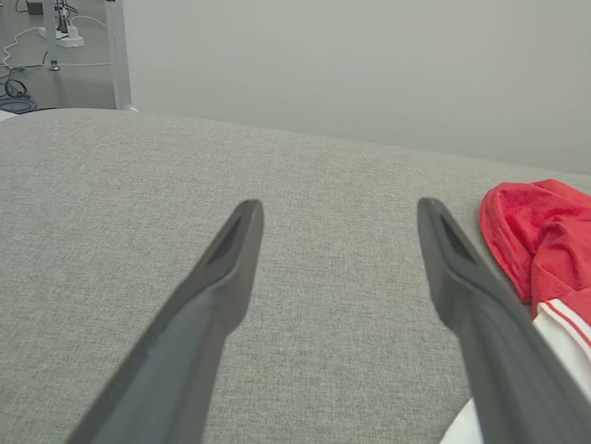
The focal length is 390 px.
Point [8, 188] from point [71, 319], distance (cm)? About 15.7 centimeters
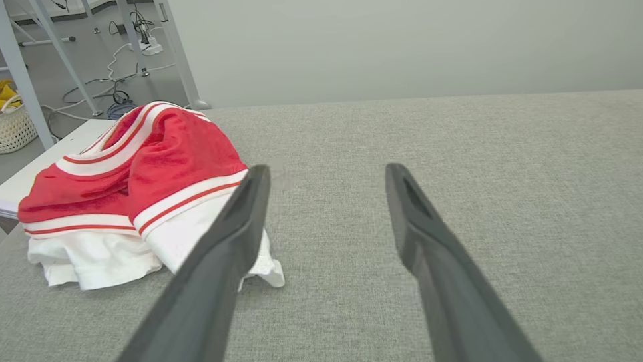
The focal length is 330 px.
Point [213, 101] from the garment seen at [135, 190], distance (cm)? About 53.2 centimeters
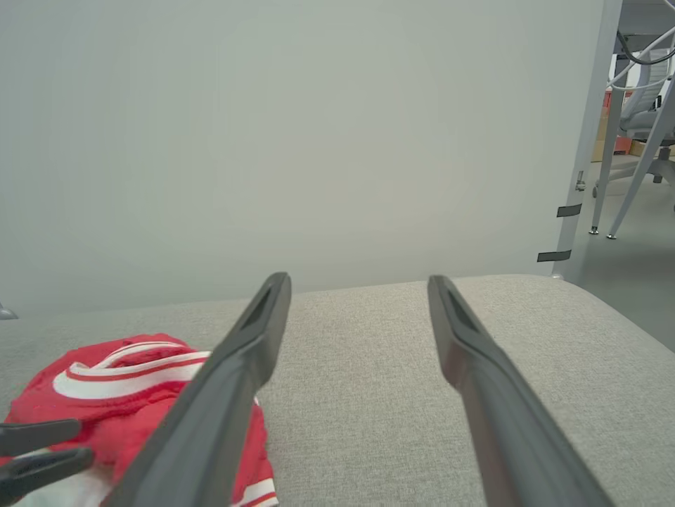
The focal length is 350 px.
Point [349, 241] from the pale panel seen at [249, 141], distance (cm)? About 25.2 centimeters
